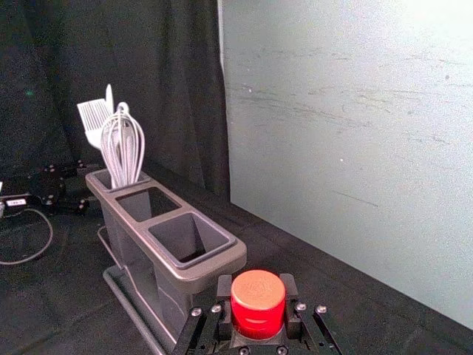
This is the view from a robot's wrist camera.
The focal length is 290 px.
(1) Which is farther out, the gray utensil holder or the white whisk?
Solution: The white whisk.
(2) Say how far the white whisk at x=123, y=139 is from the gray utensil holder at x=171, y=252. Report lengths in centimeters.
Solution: Approximately 15.0cm.
